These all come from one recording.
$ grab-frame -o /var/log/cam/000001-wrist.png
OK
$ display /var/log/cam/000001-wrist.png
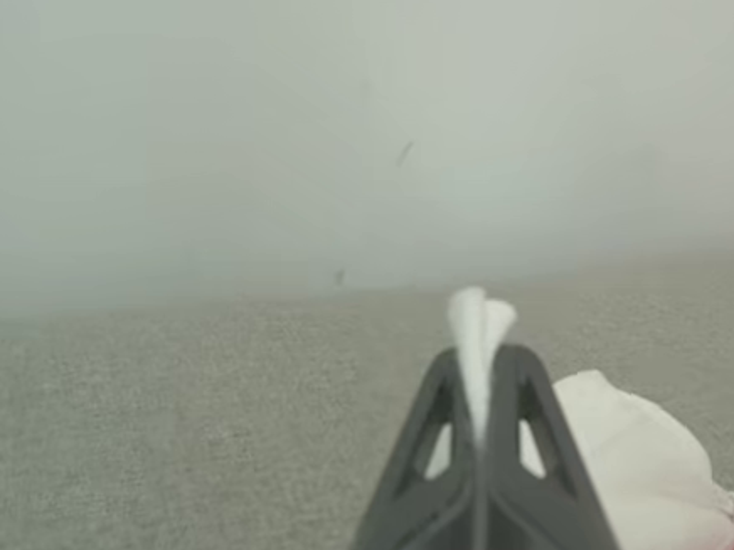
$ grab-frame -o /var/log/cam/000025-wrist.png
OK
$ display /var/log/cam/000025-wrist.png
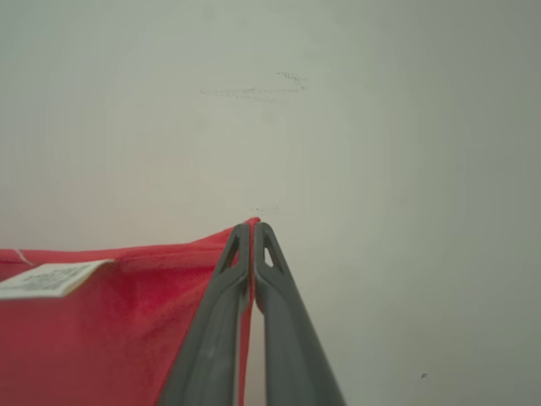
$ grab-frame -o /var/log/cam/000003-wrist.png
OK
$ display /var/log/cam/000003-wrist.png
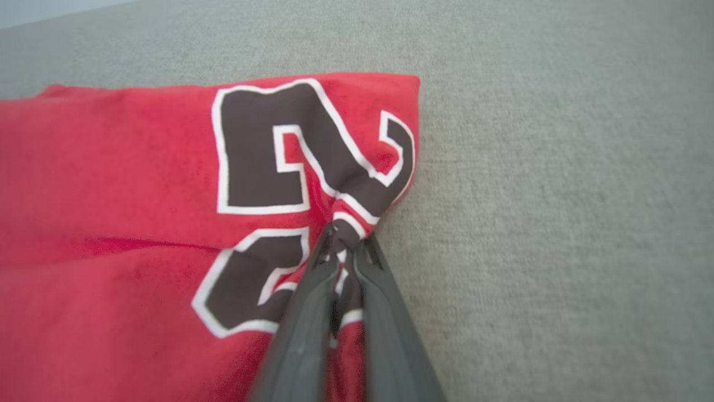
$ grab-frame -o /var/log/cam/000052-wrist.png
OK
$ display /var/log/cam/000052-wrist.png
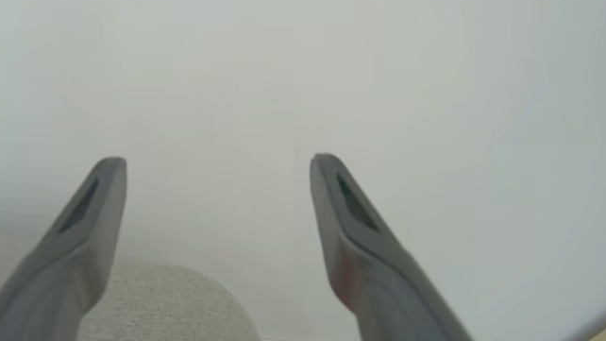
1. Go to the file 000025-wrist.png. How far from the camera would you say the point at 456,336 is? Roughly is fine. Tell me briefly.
0.27 m from the camera.
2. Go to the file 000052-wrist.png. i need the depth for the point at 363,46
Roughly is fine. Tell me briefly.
About 0.39 m.
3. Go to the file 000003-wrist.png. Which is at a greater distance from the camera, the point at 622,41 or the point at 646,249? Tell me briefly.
The point at 622,41, by depth.
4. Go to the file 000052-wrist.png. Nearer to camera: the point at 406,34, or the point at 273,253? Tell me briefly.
the point at 406,34
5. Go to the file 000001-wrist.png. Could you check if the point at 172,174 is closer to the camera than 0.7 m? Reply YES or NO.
YES.
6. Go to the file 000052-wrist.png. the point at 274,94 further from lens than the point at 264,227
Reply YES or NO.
NO.
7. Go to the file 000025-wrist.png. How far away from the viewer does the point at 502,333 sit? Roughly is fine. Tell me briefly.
Roughly 0.26 m from the viewpoint.
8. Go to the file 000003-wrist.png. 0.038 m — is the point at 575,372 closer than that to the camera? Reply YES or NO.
NO.
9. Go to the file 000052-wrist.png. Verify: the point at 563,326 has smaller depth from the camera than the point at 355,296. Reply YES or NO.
NO.
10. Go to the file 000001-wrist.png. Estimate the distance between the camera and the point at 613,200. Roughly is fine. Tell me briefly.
It's about 0.55 m away.
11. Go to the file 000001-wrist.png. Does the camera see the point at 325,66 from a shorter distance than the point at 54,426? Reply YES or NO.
NO.
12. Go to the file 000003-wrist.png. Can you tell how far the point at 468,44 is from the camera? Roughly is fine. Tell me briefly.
Looks like 0.15 m.
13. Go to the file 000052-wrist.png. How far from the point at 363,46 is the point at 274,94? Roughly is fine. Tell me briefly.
~0.08 m
